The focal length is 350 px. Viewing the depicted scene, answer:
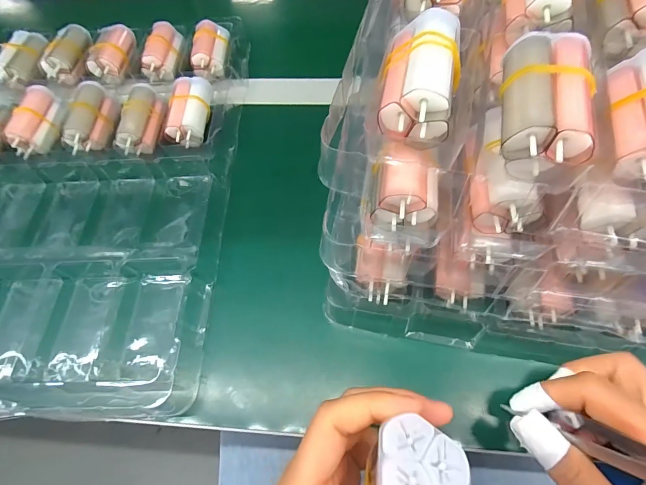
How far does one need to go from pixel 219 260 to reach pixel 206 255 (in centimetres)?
1.1

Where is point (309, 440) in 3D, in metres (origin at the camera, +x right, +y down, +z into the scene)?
(-0.006, 0.087, 0.155)

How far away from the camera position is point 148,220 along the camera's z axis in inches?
11.75

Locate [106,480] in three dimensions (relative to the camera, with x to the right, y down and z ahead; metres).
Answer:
(-0.744, 0.818, 1.211)

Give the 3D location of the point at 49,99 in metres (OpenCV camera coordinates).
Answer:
(-0.265, -0.139, 0.341)

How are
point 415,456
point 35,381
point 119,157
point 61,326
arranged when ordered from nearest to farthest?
point 415,456, point 35,381, point 61,326, point 119,157

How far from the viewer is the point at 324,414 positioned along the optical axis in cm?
15.8

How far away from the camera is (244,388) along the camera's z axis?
0.235 meters

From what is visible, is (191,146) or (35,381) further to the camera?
(191,146)

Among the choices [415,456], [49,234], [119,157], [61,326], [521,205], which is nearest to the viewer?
[415,456]

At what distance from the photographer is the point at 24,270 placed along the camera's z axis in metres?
0.278

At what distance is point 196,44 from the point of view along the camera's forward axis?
363 millimetres

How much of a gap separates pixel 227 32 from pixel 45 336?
338mm

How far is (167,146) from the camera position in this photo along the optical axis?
32.2cm

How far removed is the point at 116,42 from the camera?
369 mm

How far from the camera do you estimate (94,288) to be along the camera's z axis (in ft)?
0.888

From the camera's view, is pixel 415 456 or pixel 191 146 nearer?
pixel 415 456

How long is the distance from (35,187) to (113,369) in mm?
194

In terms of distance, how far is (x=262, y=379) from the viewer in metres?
0.236

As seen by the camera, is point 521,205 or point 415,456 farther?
point 521,205

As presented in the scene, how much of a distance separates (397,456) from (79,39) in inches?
19.13

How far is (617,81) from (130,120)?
34.6 cm

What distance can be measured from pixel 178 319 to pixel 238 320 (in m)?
0.044
